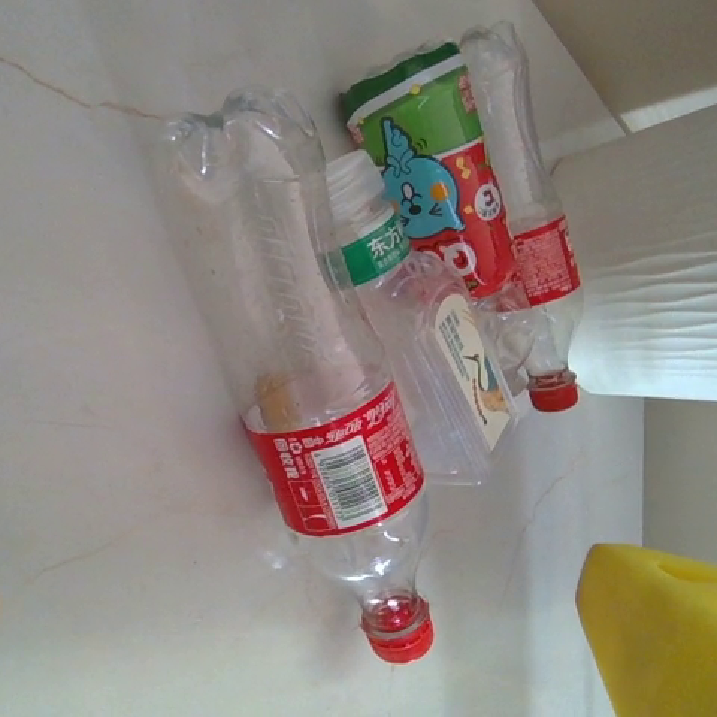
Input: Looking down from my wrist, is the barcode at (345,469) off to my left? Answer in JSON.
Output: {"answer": false}
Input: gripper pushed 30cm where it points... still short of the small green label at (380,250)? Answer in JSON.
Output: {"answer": false}
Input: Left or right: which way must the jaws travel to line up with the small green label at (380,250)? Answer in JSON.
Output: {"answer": "right"}
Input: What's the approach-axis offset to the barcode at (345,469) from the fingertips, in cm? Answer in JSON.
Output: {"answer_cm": 10.6}
